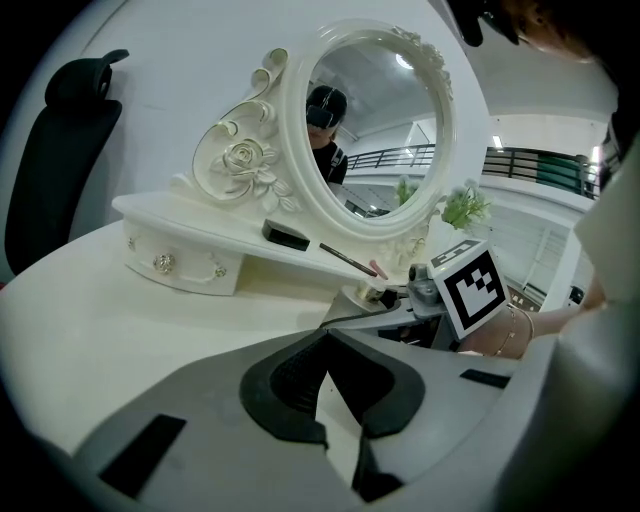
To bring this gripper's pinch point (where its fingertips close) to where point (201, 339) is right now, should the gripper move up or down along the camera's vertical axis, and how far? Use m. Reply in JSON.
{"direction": "down", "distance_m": 0.032}

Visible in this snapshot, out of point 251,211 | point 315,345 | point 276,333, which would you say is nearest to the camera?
point 315,345

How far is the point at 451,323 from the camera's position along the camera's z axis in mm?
107

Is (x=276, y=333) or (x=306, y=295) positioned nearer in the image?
(x=276, y=333)

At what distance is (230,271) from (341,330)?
15.4 centimetres

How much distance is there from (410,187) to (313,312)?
55.3cm

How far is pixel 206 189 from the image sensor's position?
205mm

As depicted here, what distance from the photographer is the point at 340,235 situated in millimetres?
337

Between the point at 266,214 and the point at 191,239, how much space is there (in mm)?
156

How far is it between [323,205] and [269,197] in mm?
103

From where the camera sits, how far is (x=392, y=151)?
3202 millimetres

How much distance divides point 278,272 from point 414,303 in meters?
0.248

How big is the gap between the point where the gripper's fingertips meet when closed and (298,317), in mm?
130

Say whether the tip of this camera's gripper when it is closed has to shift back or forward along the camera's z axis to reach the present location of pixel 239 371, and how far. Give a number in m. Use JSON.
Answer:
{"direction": "back", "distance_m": 0.058}

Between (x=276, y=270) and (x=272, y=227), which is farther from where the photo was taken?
(x=276, y=270)

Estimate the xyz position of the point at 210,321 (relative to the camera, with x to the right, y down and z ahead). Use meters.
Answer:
(-0.129, 0.076, 0.143)

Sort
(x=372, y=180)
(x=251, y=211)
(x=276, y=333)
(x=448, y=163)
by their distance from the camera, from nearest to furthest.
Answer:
(x=276, y=333)
(x=251, y=211)
(x=448, y=163)
(x=372, y=180)

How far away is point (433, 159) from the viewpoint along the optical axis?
1.316 feet

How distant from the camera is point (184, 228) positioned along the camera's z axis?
0.393ft

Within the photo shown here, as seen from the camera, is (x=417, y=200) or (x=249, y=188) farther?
(x=417, y=200)

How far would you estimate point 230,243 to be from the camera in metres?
0.146

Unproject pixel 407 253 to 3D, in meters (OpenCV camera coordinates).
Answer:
(0.259, -0.007, 0.427)

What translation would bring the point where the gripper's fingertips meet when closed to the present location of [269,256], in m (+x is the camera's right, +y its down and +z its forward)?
(-0.071, -0.052, 0.062)

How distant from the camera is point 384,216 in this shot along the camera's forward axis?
0.407m

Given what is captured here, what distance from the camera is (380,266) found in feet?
1.378

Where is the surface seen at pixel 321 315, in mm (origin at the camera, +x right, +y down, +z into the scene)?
(-2, 106, 256)

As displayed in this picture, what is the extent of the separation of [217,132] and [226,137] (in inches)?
0.71
